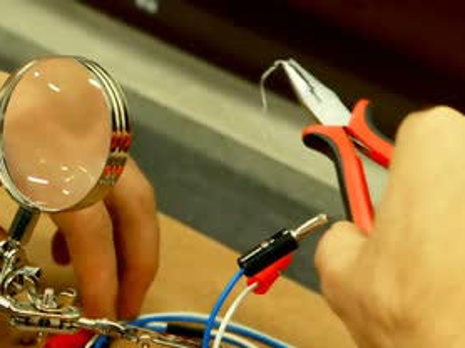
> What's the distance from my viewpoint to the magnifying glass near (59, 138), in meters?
0.724 meters
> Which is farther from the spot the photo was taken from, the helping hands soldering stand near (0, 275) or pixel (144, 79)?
Pixel (144, 79)
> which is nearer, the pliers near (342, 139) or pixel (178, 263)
The pliers near (342, 139)
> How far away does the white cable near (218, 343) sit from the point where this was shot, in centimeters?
77.0 centimeters
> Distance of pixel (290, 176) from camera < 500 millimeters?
No
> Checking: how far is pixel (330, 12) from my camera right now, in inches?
39.6 inches
